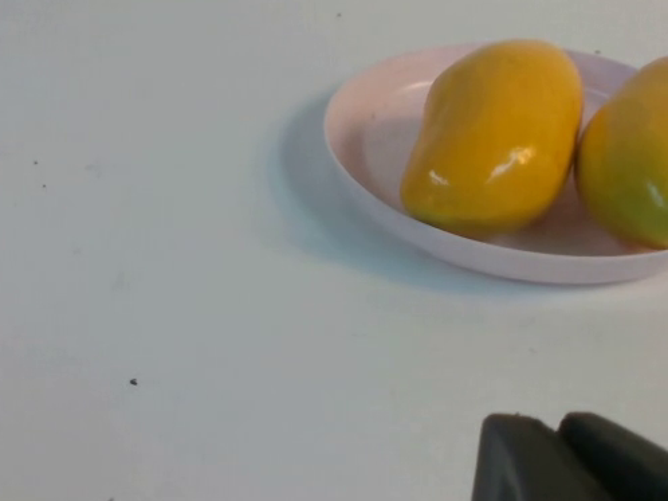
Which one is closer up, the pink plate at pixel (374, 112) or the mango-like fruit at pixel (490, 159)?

the mango-like fruit

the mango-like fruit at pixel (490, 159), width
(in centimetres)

6.0 centimetres

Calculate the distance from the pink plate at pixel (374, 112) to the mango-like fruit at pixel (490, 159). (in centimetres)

11.4 centimetres

